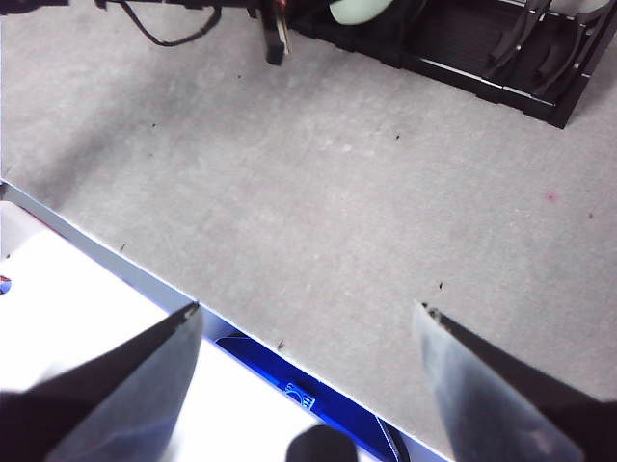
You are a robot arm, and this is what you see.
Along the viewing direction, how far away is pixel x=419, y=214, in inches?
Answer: 16.9
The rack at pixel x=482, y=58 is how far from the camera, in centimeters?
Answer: 46.3
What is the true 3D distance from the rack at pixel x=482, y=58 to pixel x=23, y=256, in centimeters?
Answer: 56.8
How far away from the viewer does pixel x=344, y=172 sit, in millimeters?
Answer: 463
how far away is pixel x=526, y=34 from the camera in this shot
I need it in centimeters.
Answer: 42.7
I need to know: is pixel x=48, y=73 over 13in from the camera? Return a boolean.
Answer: True
